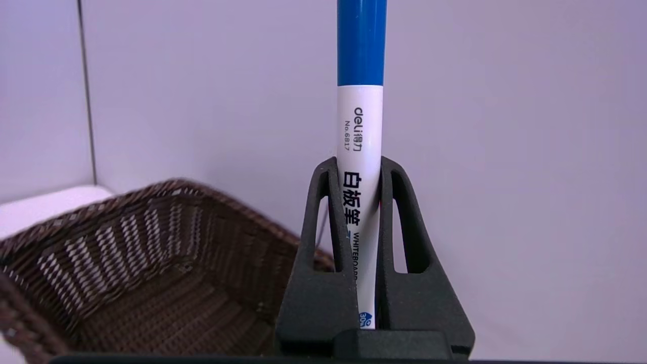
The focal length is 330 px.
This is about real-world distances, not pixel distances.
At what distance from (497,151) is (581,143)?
0.049 metres

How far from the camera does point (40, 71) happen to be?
0.439m

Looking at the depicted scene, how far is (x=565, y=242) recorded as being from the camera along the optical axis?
0.224 m

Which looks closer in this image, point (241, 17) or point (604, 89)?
point (604, 89)

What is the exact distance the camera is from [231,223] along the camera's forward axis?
0.375 meters

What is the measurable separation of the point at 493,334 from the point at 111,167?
554 millimetres

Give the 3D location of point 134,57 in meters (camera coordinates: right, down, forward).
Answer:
(-0.248, -0.167, 0.422)

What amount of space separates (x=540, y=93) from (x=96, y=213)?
40.3 cm

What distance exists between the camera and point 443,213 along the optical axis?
0.262 meters

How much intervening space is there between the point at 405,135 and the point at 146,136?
1.168ft

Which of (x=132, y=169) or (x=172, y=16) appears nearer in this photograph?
(x=172, y=16)

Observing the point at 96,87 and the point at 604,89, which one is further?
the point at 96,87

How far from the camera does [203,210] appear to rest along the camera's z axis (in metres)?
0.395

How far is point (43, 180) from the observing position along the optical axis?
1.637 ft

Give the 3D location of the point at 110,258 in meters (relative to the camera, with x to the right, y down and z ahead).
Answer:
(-0.233, 0.077, 0.353)

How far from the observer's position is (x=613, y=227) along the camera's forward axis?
21.0 cm

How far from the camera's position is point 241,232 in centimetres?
36.7

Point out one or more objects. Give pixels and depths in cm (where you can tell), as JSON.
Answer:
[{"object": "brown basket", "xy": [151, 242], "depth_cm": 39.6}, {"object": "marker", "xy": [359, 127]}]
